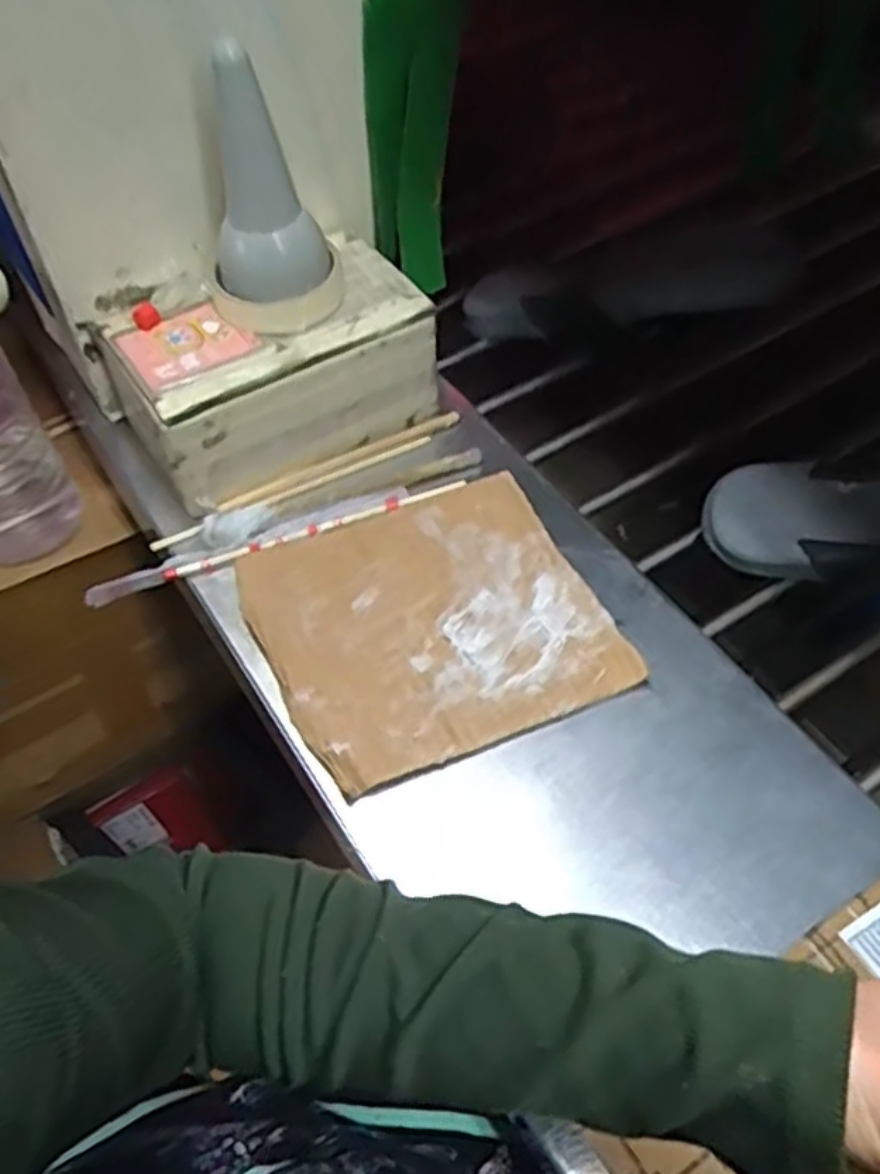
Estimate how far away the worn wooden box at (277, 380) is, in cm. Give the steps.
Opposite edges: (132, 430), (431, 302)
Actual size: about 21.9 cm
Apparent size = sqrt((431 - 132)^2 + (430 - 302)^2) = 325 px
Focal length: about 920 px
Depth = focal length * actual size / apparent size = 920 * 21.9 / 325 = 62.0 cm
